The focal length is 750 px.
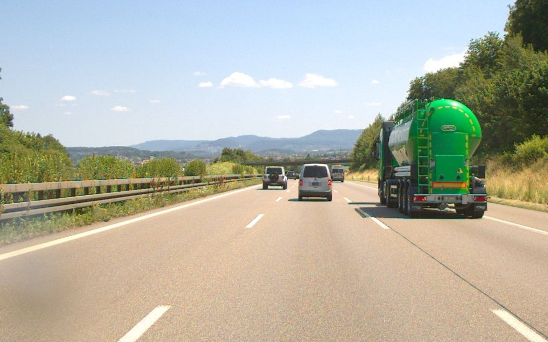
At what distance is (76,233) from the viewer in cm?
1796

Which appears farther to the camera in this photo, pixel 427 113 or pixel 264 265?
pixel 427 113

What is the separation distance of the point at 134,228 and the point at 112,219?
10.9 feet

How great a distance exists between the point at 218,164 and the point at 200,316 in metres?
61.3

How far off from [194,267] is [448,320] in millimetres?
5144

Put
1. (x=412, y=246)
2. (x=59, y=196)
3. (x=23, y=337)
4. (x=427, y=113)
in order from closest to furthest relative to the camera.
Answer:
(x=23, y=337)
(x=412, y=246)
(x=59, y=196)
(x=427, y=113)

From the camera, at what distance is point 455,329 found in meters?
7.17

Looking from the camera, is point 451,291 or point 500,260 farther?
point 500,260

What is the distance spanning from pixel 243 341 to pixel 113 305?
2348 millimetres

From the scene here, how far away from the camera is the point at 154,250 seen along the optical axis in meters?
14.2

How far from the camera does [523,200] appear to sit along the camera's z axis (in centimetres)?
3552

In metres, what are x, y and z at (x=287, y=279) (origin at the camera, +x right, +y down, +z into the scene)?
(0.19, 1.44, 10.54)

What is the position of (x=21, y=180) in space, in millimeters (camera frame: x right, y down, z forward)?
(-6056, 211, 18422)

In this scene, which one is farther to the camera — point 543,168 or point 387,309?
point 543,168

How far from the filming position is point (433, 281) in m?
10.4

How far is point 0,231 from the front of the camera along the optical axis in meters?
16.4

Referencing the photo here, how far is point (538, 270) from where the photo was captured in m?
11.3

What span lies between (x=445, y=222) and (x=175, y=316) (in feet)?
51.9

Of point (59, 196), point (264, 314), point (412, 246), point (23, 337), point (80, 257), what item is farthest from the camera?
point (59, 196)

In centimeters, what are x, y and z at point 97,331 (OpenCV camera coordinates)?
(-165, 144, 715)

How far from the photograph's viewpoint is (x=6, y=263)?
12.3m

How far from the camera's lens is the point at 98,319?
766 cm

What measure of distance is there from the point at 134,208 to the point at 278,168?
114 ft
